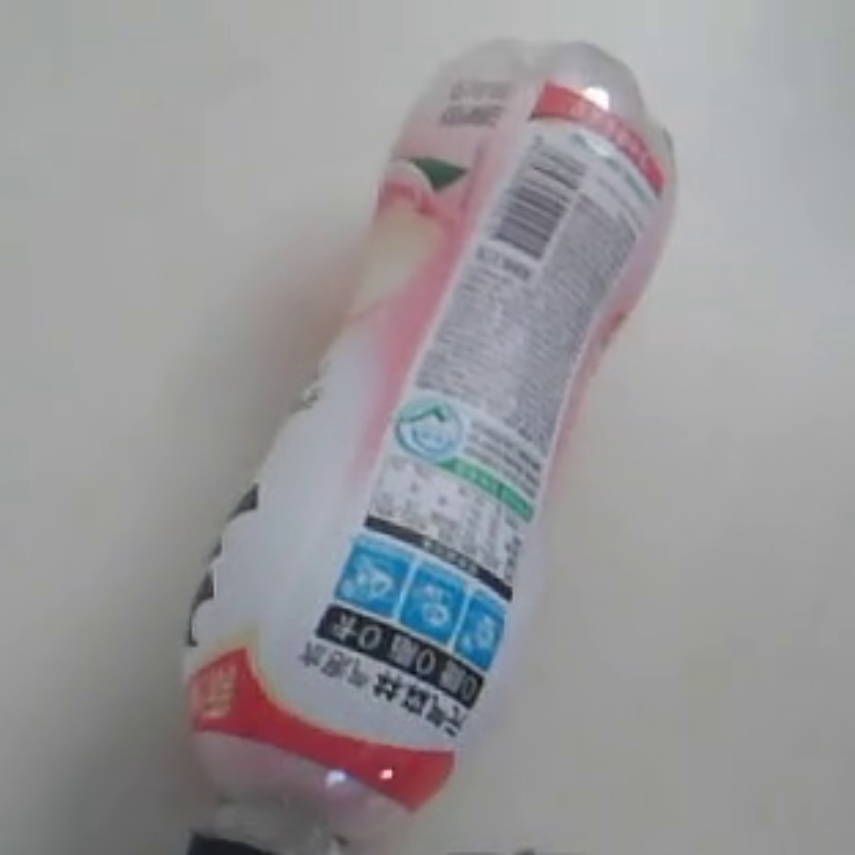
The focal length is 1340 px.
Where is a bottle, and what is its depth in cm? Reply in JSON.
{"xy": [415, 524], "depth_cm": 25.2}
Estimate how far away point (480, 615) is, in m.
0.256
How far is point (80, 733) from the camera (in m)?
0.284
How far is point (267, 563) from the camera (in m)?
0.249
